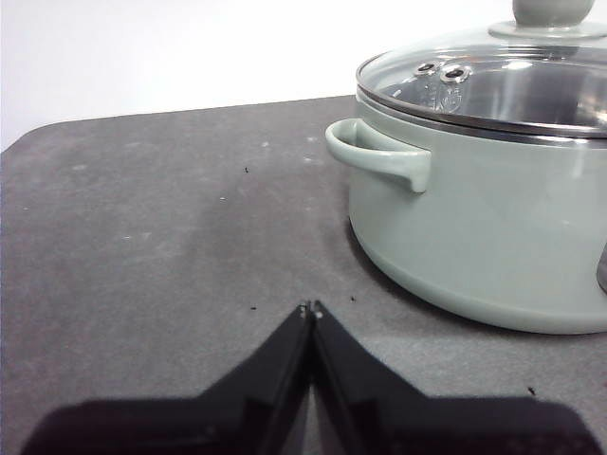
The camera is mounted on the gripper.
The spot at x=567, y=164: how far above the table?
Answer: 12.4 centimetres.
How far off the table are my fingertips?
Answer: 11.8 centimetres.
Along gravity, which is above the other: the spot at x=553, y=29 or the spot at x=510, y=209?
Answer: The spot at x=553, y=29.
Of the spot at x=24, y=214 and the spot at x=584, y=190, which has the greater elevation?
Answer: The spot at x=584, y=190.
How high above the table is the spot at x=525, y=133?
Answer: 13.6 centimetres.
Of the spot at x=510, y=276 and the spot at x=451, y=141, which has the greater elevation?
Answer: The spot at x=451, y=141.
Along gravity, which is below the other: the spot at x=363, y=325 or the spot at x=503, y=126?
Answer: The spot at x=363, y=325.
